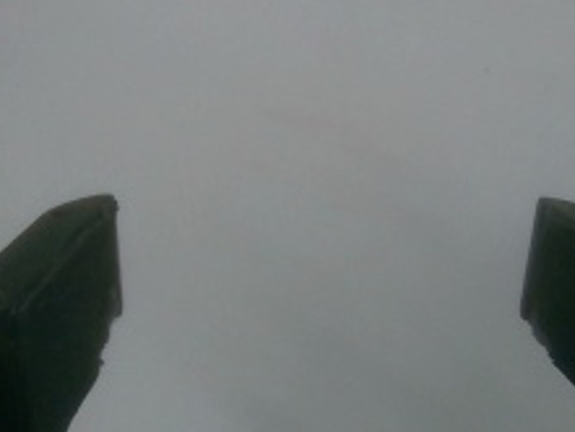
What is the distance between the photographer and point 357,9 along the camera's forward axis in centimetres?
30.7

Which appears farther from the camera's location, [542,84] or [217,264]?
[542,84]

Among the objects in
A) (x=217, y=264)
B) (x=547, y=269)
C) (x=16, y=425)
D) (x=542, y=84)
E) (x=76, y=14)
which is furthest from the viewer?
(x=76, y=14)

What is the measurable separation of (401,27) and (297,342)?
184 mm

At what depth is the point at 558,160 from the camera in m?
0.239

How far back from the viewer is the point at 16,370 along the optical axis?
64 millimetres

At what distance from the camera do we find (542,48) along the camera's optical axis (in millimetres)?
281

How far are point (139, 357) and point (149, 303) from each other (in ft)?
0.067

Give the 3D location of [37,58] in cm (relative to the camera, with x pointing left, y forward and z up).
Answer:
(13.4, 29.3, 8.4)

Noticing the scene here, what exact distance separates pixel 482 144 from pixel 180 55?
156 mm

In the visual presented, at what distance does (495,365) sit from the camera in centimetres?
18.9

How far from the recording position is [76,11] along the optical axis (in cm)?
31.8

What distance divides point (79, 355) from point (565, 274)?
74 mm

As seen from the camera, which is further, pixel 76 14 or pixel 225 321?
pixel 76 14

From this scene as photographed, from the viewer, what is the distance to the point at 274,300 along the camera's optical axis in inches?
8.09

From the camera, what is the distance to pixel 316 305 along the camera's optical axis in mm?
204

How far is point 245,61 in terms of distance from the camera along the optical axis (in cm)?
28.4

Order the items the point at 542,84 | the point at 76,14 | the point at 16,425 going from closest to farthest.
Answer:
the point at 16,425 → the point at 542,84 → the point at 76,14

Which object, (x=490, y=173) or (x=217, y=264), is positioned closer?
(x=217, y=264)

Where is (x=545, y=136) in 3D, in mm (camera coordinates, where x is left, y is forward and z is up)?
(-111, 247, 35)

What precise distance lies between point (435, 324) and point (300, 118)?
0.111m

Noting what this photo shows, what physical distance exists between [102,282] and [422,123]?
0.197 metres

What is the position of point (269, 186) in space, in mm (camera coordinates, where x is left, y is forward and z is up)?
(8, 236, 13)
